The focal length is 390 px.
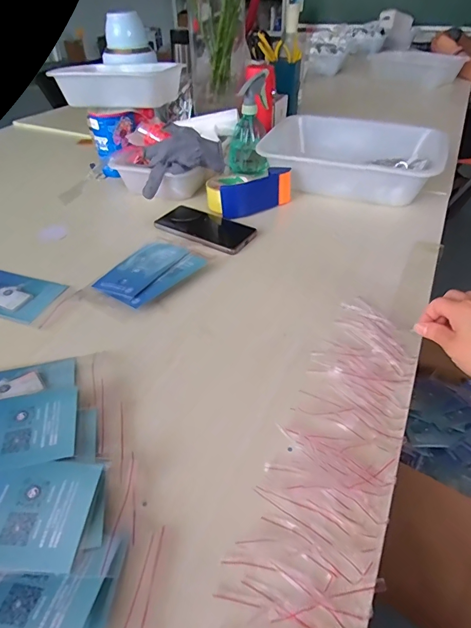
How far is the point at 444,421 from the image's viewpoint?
97.1cm

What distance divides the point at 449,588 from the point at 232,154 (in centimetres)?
90.7

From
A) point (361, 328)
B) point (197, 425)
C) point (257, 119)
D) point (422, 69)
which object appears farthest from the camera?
point (422, 69)

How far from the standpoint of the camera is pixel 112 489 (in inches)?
12.74

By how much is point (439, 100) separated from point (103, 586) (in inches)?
76.55

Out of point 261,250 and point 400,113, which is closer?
point 261,250

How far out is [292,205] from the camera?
2.366ft

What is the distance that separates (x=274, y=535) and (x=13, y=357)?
0.34 metres

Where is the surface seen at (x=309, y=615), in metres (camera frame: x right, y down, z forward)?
(0.050, 0.205, 0.263)

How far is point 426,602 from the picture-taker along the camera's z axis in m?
0.67

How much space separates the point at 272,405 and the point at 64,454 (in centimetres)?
19.9

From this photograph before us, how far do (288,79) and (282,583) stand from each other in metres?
1.17

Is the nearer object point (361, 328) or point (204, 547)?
point (204, 547)

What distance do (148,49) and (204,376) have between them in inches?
33.65

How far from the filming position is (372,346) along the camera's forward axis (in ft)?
1.45

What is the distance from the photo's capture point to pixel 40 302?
0.52m

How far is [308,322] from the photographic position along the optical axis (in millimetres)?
491

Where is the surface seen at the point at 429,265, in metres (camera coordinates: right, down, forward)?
(0.287, -0.071, 0.574)

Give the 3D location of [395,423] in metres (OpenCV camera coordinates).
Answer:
(0.154, 0.105, 0.374)

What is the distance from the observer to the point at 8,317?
1.639ft

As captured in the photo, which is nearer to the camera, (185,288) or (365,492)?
(365,492)

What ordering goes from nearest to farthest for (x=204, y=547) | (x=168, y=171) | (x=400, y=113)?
1. (x=204, y=547)
2. (x=168, y=171)
3. (x=400, y=113)

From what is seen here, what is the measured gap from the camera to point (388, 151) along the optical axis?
2.703ft
